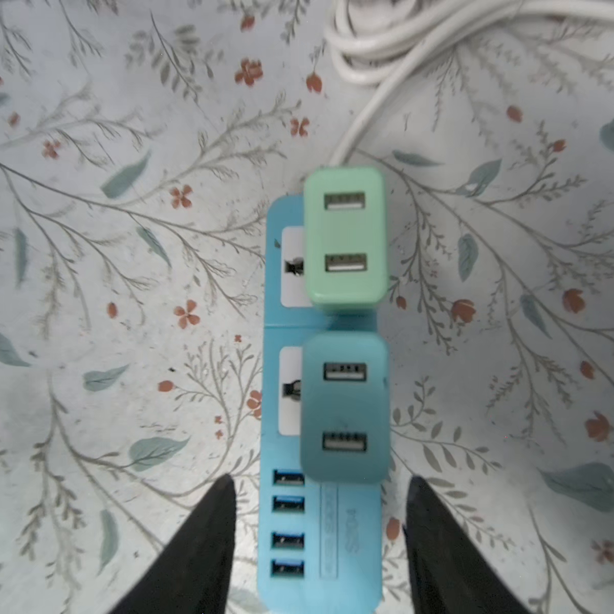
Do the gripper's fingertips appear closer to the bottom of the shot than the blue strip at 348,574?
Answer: no
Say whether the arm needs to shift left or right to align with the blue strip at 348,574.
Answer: right
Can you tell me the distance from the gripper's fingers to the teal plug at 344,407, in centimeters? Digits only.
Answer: 2
